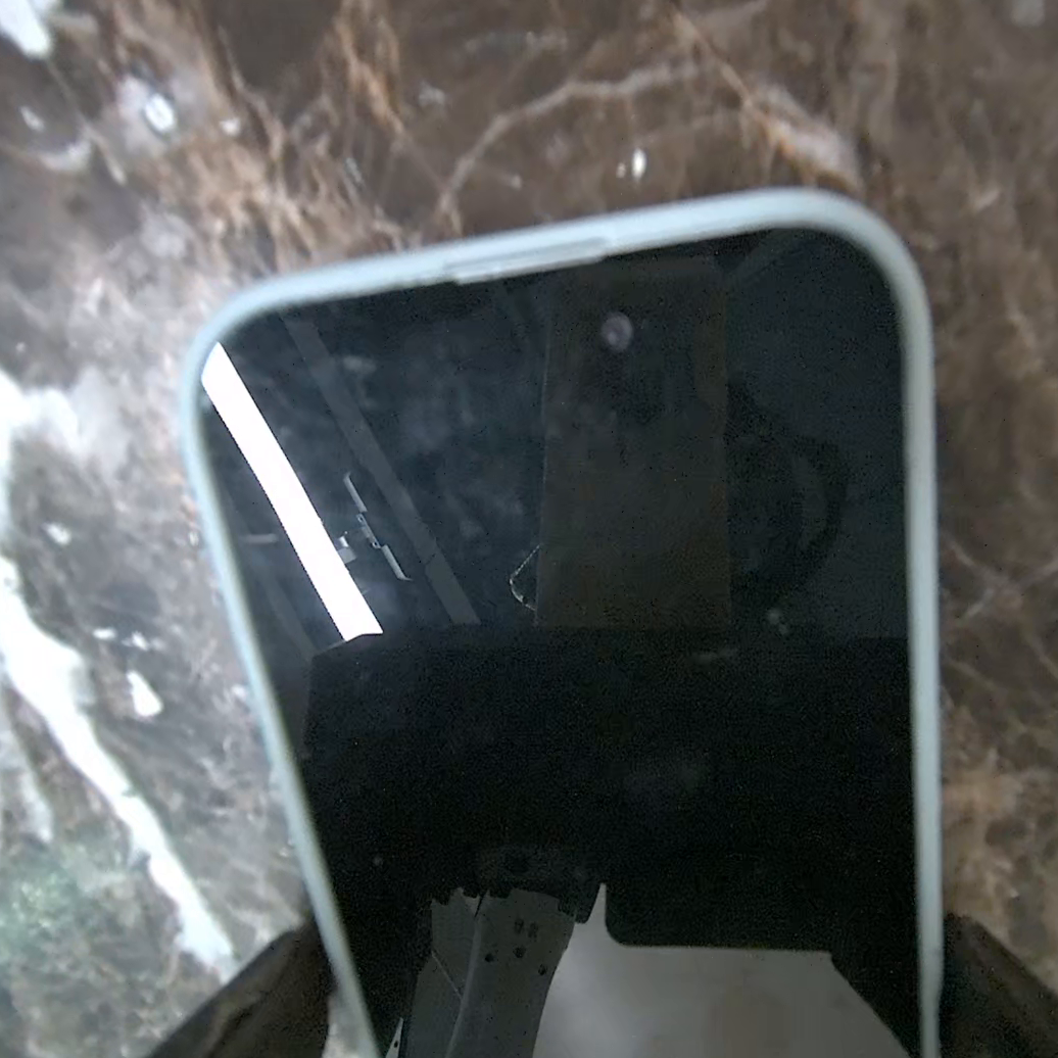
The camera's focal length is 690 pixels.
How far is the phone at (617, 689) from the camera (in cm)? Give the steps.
True size ≈ 8.7 cm
Opposite edges: (252, 696), (937, 684)
Size in the image = √((937 - 252)² + (696 - 684)²) = 685 px
Distance = focal length × true size / size in the image = 690 × 8.7 / 685 = 8.8 cm
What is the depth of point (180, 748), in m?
0.089
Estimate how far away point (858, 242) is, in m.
0.075
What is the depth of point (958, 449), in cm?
8.0
